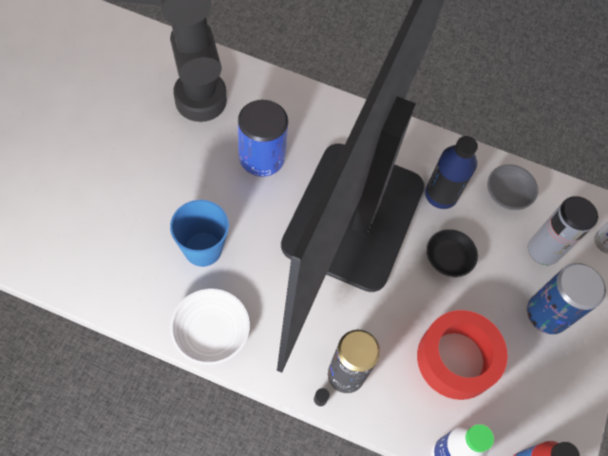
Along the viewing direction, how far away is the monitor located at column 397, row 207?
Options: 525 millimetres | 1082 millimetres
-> 1082 millimetres
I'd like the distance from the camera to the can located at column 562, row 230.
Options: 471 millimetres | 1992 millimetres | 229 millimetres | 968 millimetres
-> 968 millimetres
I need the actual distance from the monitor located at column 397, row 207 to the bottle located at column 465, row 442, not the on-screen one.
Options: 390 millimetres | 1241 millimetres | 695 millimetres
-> 390 millimetres
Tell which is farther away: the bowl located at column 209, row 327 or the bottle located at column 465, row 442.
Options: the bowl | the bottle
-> the bowl
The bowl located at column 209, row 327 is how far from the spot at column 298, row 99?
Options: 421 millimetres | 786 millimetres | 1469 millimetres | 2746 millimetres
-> 421 millimetres
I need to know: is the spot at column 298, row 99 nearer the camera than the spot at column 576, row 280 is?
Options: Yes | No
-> No
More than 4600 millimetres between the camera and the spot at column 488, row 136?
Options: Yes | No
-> No
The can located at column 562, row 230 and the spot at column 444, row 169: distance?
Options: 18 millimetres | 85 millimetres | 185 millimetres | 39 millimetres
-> 185 millimetres
